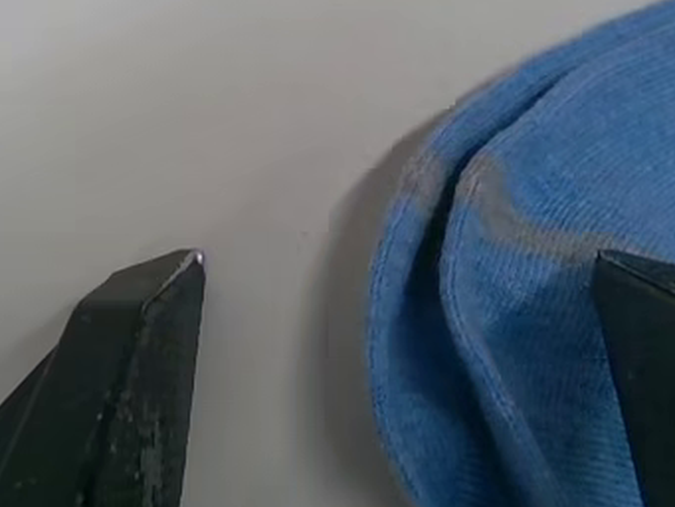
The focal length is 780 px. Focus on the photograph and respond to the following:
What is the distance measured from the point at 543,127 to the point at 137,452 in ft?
0.24

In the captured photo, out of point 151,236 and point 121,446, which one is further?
point 151,236

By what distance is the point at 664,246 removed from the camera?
4.47 inches

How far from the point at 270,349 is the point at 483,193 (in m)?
0.04

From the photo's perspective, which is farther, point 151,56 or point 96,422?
point 151,56

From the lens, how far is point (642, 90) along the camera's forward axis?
12.7 centimetres

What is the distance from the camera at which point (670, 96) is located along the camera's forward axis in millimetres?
129

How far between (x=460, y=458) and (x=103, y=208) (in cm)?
5.4

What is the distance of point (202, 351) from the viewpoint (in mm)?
102

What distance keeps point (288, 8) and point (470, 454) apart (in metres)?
0.07

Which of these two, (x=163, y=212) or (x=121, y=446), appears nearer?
(x=121, y=446)

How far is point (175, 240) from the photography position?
0.338ft

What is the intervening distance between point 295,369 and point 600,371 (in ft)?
0.13

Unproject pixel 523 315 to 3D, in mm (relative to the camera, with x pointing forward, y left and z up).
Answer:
(98, -23, -8)

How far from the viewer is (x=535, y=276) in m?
0.10

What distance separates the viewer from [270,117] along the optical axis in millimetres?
113

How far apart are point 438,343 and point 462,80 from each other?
51 millimetres

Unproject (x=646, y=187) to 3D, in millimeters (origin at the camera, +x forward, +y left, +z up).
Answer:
(118, -47, 10)

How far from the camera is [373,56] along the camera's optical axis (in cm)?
12.1

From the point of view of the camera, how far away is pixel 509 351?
9.6cm

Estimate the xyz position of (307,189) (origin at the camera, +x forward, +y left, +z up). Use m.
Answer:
(0.113, 0.004, 0.009)
